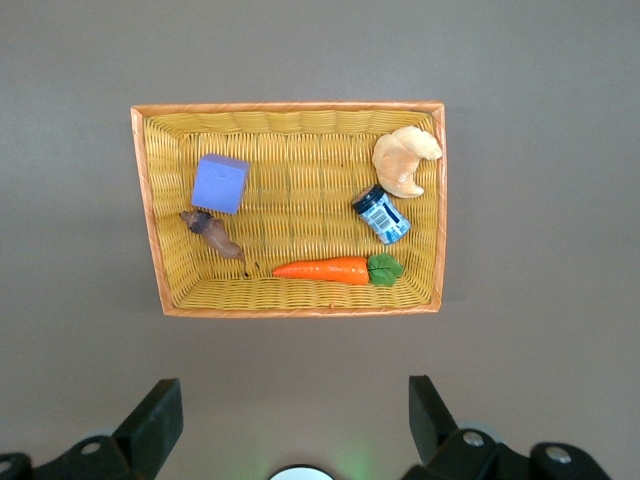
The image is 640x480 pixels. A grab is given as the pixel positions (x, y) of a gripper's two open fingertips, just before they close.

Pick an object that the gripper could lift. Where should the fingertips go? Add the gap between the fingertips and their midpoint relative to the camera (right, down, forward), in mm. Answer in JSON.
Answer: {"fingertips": [[203, 247], [232, 227]], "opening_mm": 50, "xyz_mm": [-144, -6, 536]}

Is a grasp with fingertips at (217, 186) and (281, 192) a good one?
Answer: No

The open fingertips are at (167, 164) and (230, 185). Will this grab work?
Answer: No

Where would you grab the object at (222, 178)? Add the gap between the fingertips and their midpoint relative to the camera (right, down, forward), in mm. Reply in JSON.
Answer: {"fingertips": [[194, 175], [253, 190]], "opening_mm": 81, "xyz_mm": [-132, -78, 518]}

